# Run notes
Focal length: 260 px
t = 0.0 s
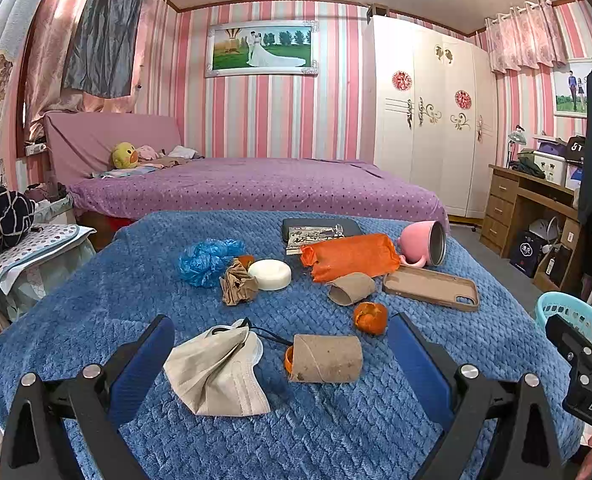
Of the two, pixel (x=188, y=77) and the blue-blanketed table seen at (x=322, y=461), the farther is pixel (x=188, y=77).
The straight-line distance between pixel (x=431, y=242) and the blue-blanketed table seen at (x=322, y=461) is 407 mm.
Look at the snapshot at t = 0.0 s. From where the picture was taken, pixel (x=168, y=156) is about 2471 mm away.
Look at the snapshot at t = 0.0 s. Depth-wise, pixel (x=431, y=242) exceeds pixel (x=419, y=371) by 352 mm.
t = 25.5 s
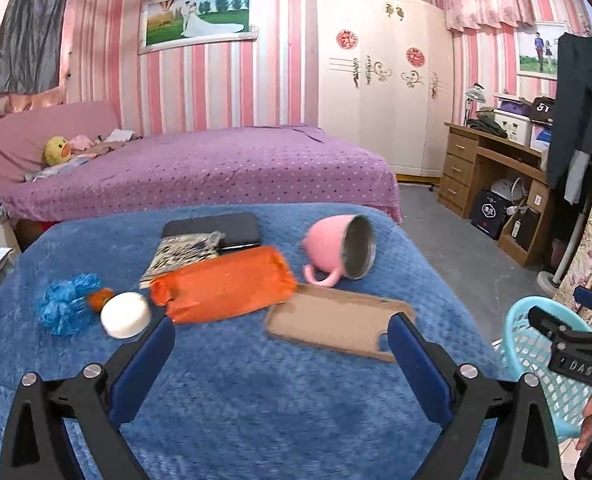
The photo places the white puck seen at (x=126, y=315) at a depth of 224 mm.
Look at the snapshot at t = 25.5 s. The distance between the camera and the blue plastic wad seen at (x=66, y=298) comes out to 198 mm.
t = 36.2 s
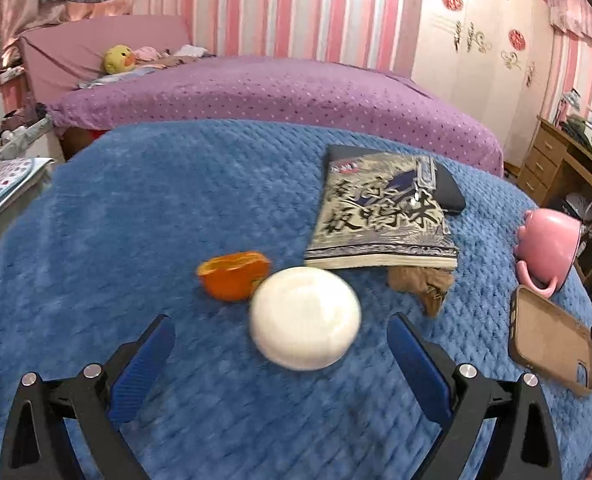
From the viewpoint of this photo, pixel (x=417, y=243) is 139 mm away.
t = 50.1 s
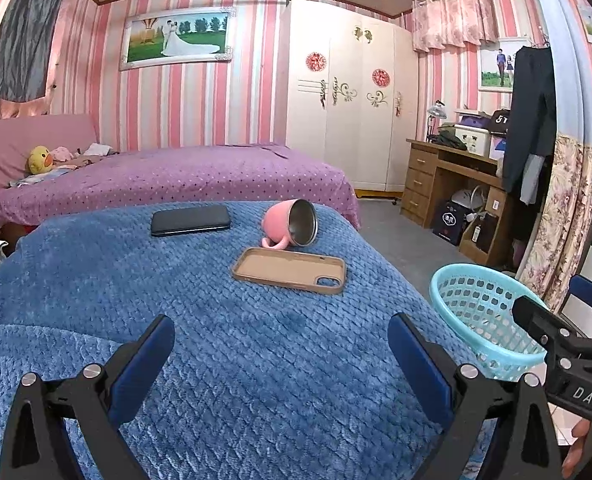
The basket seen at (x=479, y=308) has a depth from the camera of 409 mm.
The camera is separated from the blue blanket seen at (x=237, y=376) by 195 mm.
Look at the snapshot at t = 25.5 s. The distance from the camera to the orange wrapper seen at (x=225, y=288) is 257 mm.
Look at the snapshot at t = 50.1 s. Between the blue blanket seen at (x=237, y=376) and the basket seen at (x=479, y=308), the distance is 463 mm.
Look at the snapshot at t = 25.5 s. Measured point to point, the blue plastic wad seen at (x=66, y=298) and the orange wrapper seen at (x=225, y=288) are 187 mm apart.
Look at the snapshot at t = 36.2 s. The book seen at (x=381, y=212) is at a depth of 161 mm.
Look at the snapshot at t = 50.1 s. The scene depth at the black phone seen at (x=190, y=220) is 459 mm.
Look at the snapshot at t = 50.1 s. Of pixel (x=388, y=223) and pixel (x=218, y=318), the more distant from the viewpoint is pixel (x=388, y=223).
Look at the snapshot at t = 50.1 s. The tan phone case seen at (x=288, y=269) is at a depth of 357 mm.
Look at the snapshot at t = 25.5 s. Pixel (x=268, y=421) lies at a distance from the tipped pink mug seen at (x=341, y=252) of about 186 mm.
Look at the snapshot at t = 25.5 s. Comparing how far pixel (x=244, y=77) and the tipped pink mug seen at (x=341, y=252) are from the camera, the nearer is the tipped pink mug seen at (x=341, y=252).
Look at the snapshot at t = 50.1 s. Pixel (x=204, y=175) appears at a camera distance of 1062 mm.
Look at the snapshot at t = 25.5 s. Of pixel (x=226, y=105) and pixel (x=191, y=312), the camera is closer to pixel (x=191, y=312).
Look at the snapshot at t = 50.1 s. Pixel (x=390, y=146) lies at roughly 2664 mm from the camera.
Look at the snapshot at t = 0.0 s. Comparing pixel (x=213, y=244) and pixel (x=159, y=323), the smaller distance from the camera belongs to pixel (x=159, y=323).
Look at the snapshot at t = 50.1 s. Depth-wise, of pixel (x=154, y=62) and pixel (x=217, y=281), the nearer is pixel (x=217, y=281).
